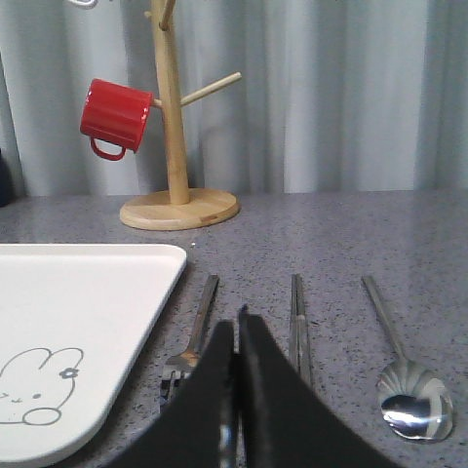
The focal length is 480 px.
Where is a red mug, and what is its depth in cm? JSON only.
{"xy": [115, 111], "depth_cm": 51.9}
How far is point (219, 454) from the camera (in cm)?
6.4
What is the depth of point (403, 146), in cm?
64.1
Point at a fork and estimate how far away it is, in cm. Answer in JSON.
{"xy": [178, 368], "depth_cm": 26.4}
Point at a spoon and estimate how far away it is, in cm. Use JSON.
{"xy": [414, 399], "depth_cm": 25.0}
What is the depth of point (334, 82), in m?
0.63
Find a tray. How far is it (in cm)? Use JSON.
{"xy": [35, 331], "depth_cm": 34.6}
